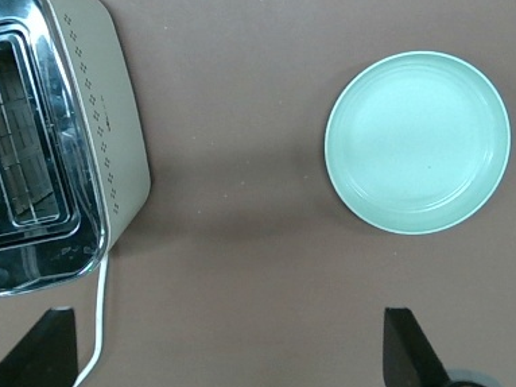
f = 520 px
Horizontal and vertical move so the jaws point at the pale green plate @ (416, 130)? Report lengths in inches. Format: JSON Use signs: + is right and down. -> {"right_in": 6.9, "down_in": -0.7}
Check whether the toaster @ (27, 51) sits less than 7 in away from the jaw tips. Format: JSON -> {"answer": false}
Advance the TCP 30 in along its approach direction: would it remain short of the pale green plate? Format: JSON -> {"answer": false}
